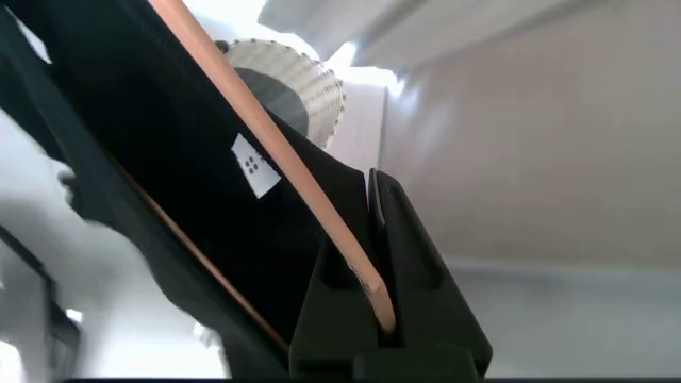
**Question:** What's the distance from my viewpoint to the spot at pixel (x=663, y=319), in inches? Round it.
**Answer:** It's about 28 in away.

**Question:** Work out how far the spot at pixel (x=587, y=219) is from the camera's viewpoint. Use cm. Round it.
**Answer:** Approximately 84 cm.

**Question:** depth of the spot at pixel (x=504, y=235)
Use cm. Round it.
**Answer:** It's about 98 cm away.

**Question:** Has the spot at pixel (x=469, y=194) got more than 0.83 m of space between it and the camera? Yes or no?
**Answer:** yes

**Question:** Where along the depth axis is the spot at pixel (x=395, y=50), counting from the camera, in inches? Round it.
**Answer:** The camera is 48 in from the spot at pixel (x=395, y=50).

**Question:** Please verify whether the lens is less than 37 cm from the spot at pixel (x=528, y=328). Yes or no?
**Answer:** no

